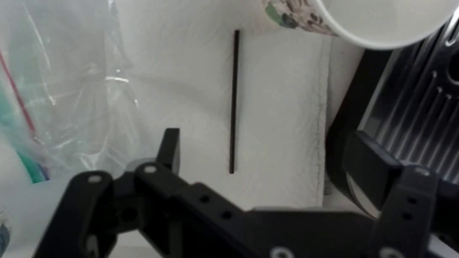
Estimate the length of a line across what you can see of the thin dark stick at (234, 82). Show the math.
True span ≈ 12.3 cm
Opposite edges: (231, 173), (236, 30)
Apparent span = √((236 - 231)² + (173 - 30)²) = 143 px
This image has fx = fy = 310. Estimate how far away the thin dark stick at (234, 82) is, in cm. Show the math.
Depth = focal length · true span / apparent span = 310 · 12.3 / 143 = 26.7 cm
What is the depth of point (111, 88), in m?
0.245
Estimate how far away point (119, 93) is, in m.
0.247
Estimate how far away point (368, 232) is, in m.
0.086
